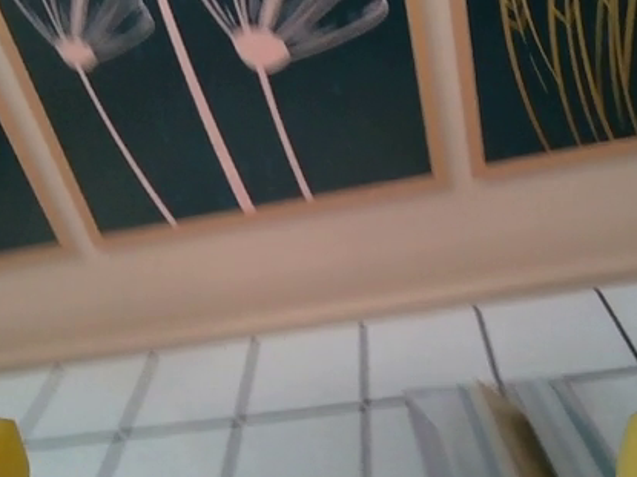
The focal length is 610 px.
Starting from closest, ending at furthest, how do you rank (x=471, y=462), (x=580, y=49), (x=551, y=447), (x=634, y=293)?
(x=551, y=447)
(x=471, y=462)
(x=580, y=49)
(x=634, y=293)

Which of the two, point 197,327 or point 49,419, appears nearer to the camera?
point 49,419

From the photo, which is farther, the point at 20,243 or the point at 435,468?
the point at 20,243

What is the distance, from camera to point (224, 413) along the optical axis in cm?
48.6

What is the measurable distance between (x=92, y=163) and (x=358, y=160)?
0.231 meters

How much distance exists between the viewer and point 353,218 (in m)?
0.534

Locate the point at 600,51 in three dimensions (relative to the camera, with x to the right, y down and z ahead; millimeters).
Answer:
(214, -142, 457)

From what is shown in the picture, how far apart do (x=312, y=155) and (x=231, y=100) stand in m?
0.081

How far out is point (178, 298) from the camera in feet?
1.912

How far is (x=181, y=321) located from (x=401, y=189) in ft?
0.827

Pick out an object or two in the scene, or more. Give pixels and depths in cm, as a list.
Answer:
- credit cards (516, 463): 31.5 cm

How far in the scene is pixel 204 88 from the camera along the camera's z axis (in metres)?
0.486

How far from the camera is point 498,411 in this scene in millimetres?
351

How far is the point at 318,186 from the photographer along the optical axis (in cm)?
52.2

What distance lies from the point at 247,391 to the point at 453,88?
0.970 feet

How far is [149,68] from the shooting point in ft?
1.576

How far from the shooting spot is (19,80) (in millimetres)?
491

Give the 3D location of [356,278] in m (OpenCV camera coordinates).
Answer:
(0.035, 0.037, 0.562)
